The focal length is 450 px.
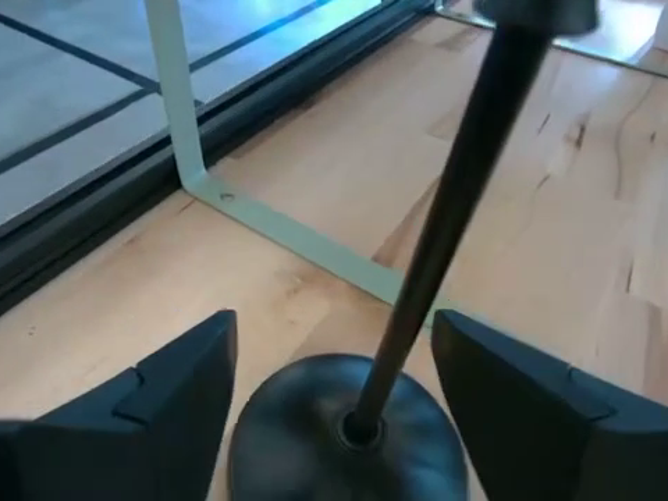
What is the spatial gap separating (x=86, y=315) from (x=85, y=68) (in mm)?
2207

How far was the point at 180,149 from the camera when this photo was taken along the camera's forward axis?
194mm

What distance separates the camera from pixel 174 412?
2.60 inches

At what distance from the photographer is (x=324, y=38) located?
0.297 meters

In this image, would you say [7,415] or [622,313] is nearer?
[7,415]

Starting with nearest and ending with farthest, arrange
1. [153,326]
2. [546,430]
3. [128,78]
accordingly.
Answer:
[546,430]
[153,326]
[128,78]

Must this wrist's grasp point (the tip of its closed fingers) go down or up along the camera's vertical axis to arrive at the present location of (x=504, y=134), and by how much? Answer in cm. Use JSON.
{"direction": "up", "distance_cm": 3.3}

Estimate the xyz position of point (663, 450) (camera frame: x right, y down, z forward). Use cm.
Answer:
(3.5, 2.1, 5.0)

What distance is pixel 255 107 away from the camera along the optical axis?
243 mm

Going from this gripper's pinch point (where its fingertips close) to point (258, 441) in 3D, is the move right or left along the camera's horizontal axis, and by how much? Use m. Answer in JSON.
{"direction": "left", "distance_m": 0.022}

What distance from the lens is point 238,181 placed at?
0.220 meters

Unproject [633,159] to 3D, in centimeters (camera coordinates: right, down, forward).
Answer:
(16.4, -5.0, 26.1)

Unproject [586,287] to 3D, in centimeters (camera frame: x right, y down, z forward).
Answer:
(10.3, 1.5, 19.2)

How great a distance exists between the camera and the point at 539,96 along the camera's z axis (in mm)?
304

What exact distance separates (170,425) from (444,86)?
292 mm

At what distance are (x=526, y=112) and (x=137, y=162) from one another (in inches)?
9.09

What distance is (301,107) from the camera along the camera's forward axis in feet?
0.894

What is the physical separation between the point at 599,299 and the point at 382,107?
160 millimetres

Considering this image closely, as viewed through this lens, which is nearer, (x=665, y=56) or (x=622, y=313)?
(x=622, y=313)

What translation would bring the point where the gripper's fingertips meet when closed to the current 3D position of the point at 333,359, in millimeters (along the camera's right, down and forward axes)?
(-1, 15, 34)

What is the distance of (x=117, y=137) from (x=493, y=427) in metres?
1.721

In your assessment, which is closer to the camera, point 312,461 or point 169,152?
point 312,461

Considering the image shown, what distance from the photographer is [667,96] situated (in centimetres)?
31.5

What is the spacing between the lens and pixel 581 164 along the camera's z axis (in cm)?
25.4

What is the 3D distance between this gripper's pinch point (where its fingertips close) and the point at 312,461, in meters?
0.036

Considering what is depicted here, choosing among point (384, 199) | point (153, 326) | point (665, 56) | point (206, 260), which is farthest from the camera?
point (665, 56)

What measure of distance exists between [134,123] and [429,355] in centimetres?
172.5
